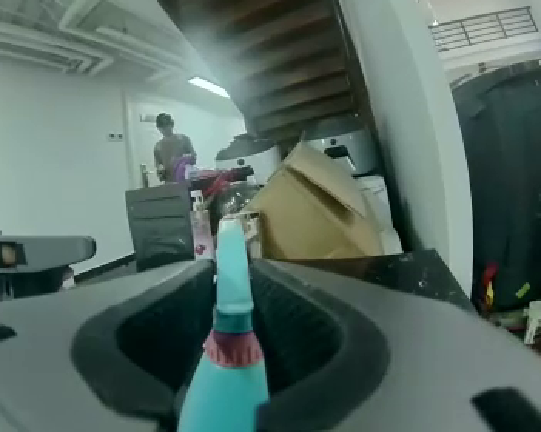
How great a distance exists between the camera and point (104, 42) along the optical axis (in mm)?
1353

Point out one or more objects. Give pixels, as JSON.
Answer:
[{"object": "bottle", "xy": [216, 412]}]

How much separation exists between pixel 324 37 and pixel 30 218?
119.86 inches

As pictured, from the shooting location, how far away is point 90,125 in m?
1.866

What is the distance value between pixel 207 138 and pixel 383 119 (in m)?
2.656

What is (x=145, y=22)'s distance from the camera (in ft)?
4.753

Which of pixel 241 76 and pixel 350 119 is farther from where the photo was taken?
pixel 241 76

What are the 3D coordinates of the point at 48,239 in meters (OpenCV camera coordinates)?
(-0.205, 0.037, 0.169)

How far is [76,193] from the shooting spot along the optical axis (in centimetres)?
182.8

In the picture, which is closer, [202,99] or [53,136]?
[53,136]

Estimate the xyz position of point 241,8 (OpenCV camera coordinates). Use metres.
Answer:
(-0.180, -1.562, 1.309)

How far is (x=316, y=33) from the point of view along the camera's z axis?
1567 mm

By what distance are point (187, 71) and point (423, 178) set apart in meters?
2.790

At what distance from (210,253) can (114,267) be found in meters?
2.008

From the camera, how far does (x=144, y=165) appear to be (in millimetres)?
2506

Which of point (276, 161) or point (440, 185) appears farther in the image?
point (276, 161)

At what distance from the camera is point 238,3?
1297 mm

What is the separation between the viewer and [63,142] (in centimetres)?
165.3
